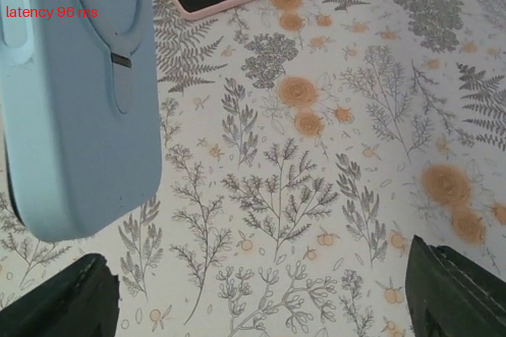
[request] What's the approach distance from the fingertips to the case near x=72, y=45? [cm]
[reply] 2.7
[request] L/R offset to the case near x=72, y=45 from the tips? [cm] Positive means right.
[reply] -4.7
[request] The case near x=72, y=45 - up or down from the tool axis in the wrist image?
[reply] up
